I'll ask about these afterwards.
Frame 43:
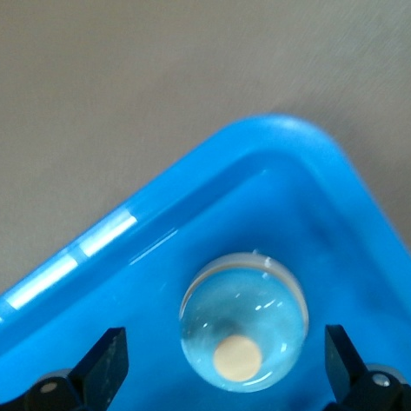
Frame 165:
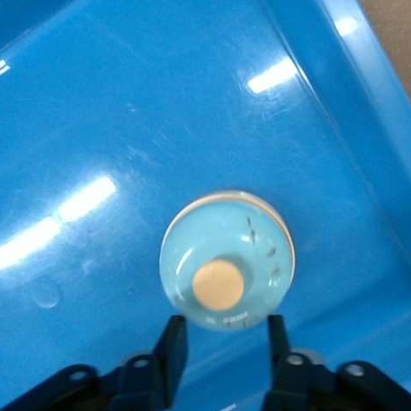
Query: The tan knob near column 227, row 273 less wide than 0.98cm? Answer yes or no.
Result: no
